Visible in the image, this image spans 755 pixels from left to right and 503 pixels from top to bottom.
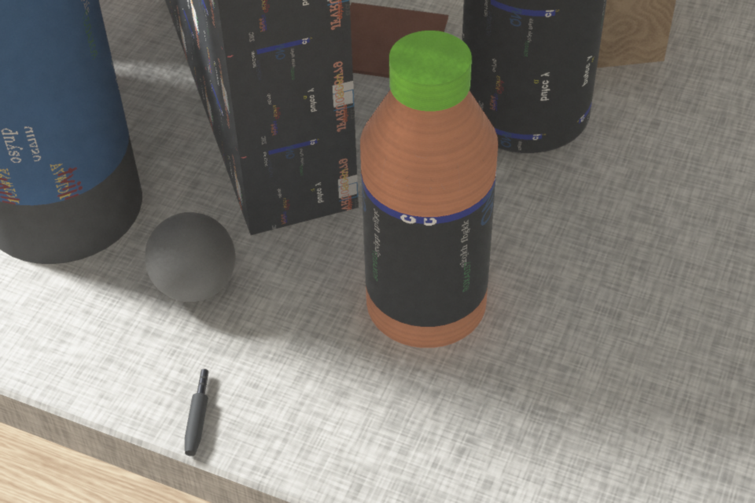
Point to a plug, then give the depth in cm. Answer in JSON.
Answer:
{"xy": [197, 416], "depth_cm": 52.9}

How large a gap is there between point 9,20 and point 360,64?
23.0cm

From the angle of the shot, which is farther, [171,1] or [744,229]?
[171,1]

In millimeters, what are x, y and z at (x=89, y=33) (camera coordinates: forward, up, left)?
(523, 89, 117)

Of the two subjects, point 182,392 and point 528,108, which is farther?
point 528,108

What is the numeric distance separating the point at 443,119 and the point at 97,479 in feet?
3.459

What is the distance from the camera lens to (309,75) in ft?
1.776

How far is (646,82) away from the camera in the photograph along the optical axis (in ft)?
2.189

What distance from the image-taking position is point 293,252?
595 millimetres

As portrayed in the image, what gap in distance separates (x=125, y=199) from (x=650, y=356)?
0.247 m

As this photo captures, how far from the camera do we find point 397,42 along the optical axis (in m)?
0.474

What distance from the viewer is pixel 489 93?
0.609m

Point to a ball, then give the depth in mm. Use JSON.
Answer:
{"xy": [189, 257], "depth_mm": 548}

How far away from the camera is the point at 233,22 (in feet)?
1.667

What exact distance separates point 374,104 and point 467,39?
75mm

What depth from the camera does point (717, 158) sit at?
0.630 m

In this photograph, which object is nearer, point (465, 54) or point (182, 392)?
point (465, 54)

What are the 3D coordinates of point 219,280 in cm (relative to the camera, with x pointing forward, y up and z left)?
(55.9, -1.2, 6.9)

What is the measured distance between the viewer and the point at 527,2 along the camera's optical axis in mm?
561
